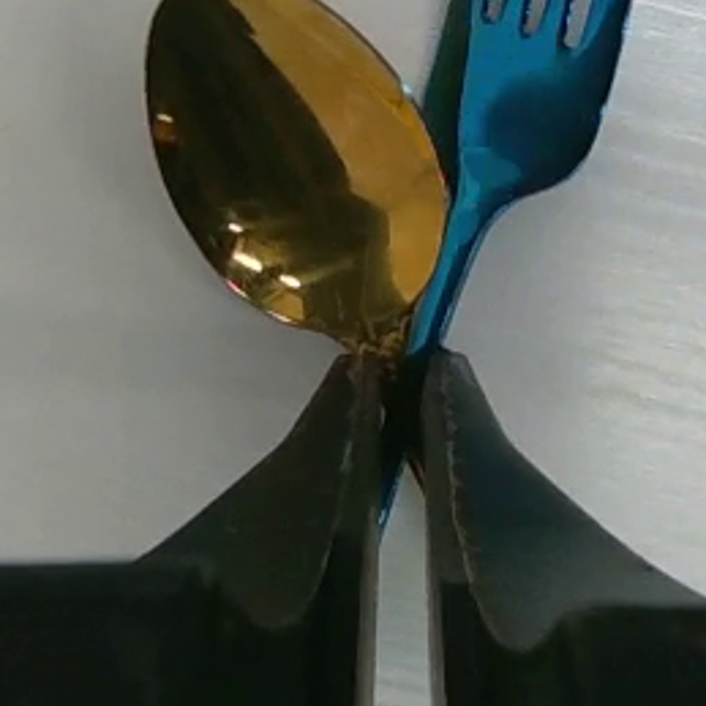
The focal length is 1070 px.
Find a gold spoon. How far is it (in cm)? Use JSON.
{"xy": [301, 170], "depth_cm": 13.5}
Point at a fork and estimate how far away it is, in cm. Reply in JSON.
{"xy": [535, 88], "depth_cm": 13.6}
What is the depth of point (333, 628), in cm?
6.3
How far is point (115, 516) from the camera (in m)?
0.150
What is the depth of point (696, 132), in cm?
13.9
